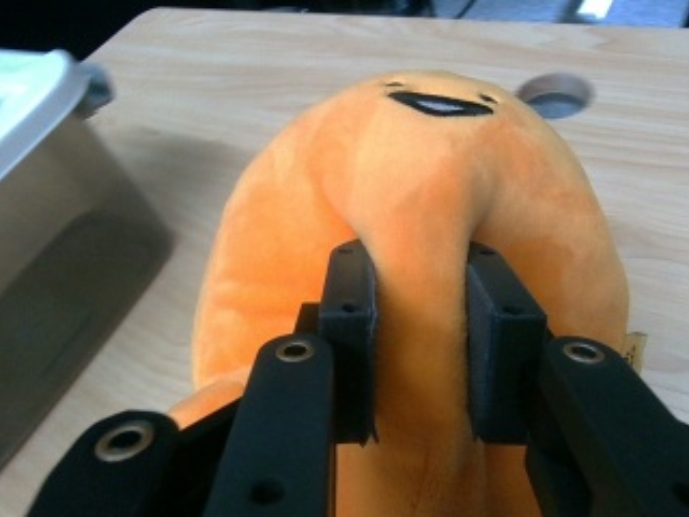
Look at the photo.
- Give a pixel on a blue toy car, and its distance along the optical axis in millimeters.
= not in frame
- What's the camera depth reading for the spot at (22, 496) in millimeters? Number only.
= 258
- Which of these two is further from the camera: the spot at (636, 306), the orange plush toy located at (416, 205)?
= spot at (636, 306)
